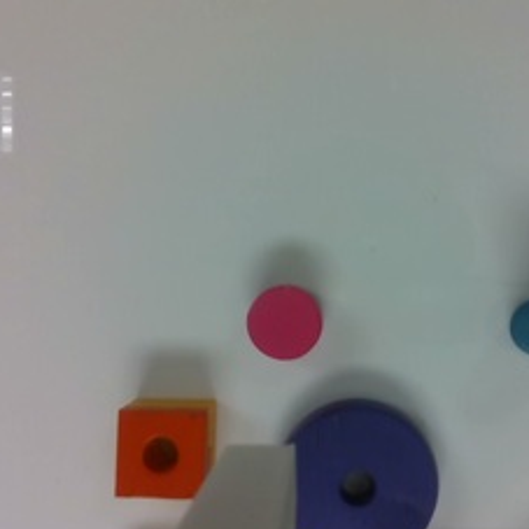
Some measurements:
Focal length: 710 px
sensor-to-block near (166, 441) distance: 0.347 m
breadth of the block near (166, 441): 0.043 m
